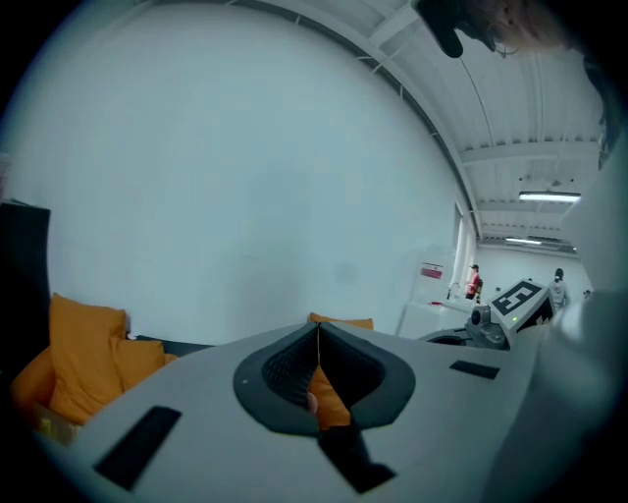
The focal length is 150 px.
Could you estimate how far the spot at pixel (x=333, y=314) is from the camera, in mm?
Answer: about 700 mm
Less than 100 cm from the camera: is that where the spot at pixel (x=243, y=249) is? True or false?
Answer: true
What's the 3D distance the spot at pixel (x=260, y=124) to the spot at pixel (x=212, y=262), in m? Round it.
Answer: about 0.56 m
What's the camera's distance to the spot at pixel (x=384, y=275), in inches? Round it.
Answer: about 34 in
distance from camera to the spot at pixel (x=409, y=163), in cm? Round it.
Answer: about 95 cm
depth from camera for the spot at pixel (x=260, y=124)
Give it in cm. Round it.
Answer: about 46 cm
